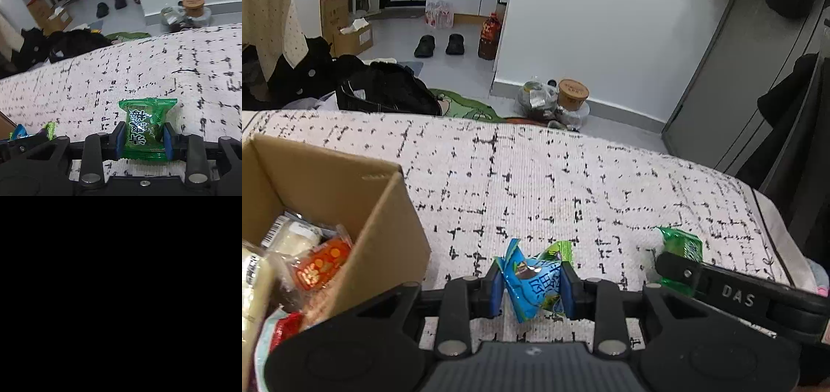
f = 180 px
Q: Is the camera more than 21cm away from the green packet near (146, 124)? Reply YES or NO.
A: NO
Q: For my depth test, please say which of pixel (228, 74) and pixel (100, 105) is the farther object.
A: pixel (100, 105)
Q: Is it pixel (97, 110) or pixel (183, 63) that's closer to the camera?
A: pixel (183, 63)
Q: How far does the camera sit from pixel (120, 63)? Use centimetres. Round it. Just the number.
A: 28
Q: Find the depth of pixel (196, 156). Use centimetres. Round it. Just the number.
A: 7
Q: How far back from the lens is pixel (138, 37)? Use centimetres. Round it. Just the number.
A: 114
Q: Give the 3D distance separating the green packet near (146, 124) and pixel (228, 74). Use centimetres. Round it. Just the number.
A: 12
